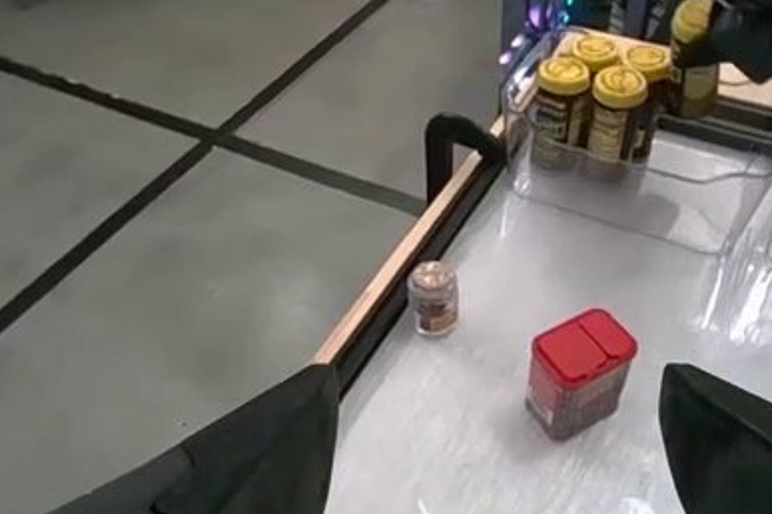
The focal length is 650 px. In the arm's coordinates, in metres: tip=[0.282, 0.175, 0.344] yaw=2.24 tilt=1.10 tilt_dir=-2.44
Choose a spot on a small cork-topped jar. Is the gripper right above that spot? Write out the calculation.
Small cork-topped jar: pixel (433, 295)
Where the gripper would land: below the image
Gap right in the image ≈ -0.041 m
Gap up in the image ≈ 0.289 m
Image right, in the arm's axes = (cos(yaw), sin(yaw)) = (cos(2.24), sin(2.24)) = (-0.620, 0.784)
Image up, in the arm's axes = (-sin(yaw), cos(yaw)) = (-0.784, -0.620)
Move = gap right × image right + gap up × image up = -0.041 × (-0.620, 0.784) + 0.289 × (-0.784, -0.620) = (-0.201, -0.211) m
New position = tip + move = (0.282, 0.175) + (-0.201, -0.211) = (0.081, -0.036) m
Distance to move = √((-0.201)² + (-0.211)²) = 0.291 m
Lined up (within 0.02 m)? 0.291 ≥ 0.02, so no
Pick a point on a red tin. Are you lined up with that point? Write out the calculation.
Red tin: pixel (579, 369)
Where the gripper would land: below the image
Gap right in the image ≈ 0.060 m
Gap up in the image ≈ 0.194 m
Image right, in the arm's axes = (cos(yaw), sin(yaw)) = (cos(2.24), sin(2.24)) = (-0.620, 0.784)
Image up, in the arm's axes = (-sin(yaw), cos(yaw)) = (-0.784, -0.620)
Move = gap right × image right + gap up × image up = 0.060 × (-0.620, 0.784) + 0.194 × (-0.784, -0.620) = (-0.189, -0.073) m
New position = tip + move = (0.282, 0.175) + (-0.189, -0.073) = (0.093, 0.102) m
Distance to move = √((-0.189)² + (-0.073)²) = 0.203 m
Lined up (within 0.02 m)? 0.203 ≥ 0.02, so no
